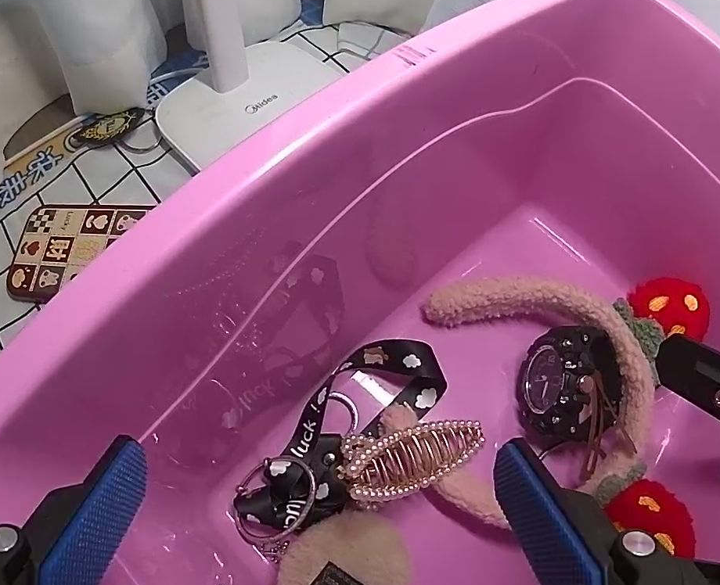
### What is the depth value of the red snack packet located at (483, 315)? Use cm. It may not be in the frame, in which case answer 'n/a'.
n/a

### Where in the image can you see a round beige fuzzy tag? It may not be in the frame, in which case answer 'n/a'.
(341, 583)

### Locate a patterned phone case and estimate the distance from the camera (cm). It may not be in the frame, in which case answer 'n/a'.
(71, 250), 29.3 centimetres

